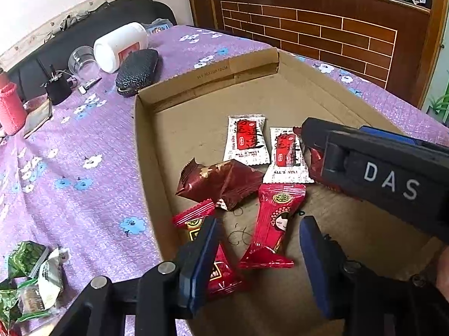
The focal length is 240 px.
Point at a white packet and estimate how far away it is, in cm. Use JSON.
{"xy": [245, 145], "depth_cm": 21.0}
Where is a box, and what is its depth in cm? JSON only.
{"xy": [249, 334], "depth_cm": 11.6}
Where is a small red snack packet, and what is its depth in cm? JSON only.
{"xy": [279, 200], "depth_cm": 16.2}
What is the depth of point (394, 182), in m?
0.063
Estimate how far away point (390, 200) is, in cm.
6.4
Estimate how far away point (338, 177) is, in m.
0.082
